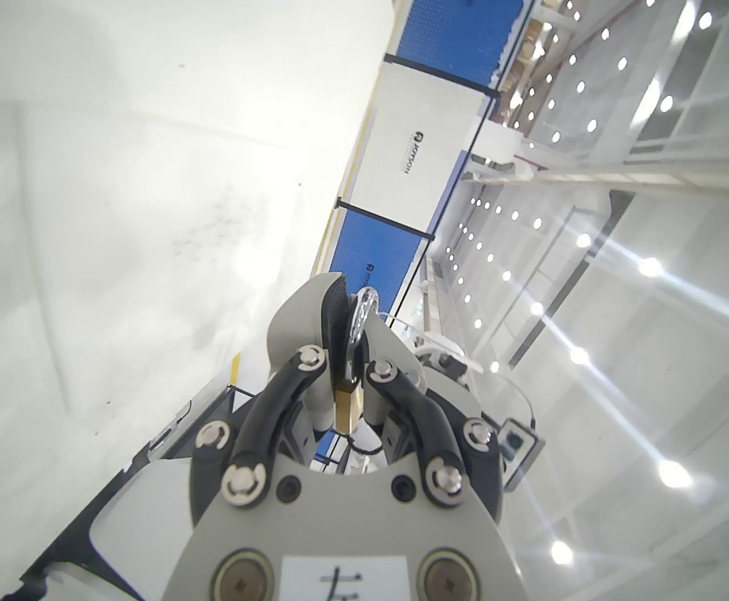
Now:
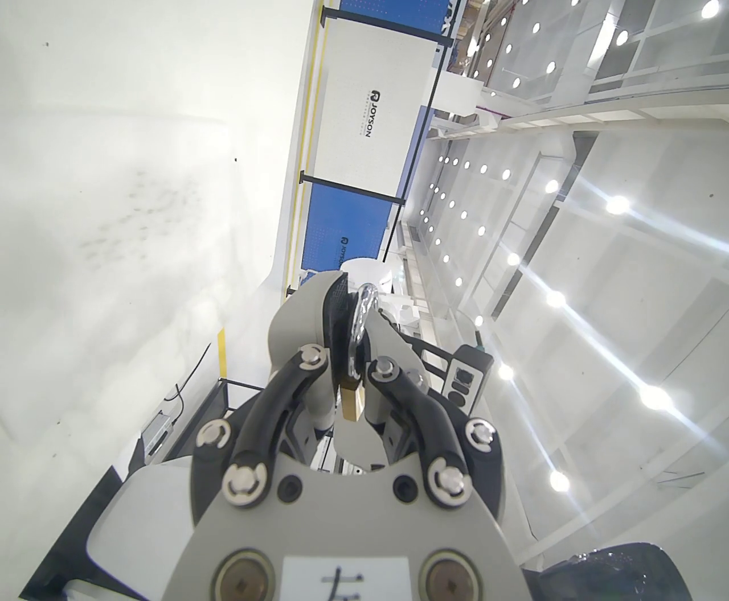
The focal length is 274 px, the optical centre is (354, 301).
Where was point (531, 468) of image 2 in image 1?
[533, 535]
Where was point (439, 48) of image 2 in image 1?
[485, 98]
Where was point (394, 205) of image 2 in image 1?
[423, 240]
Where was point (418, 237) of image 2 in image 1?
[441, 274]
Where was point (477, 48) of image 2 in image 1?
[520, 101]
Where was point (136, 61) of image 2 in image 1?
[244, 92]
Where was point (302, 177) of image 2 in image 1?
[338, 203]
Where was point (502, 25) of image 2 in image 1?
[547, 82]
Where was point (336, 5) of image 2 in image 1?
[393, 51]
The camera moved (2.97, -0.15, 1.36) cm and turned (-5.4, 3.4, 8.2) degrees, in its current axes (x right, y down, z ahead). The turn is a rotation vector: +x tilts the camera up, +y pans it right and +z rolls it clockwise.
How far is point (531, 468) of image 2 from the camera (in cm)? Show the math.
Same point in image 1: (533, 535)
Lens distortion: too large to triangulate
Depth by eye ≈ 650.1 cm
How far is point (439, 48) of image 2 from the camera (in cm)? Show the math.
Same point in image 1: (485, 98)
Lens distortion: too large to triangulate
Depth by eye ≈ 230.2 cm
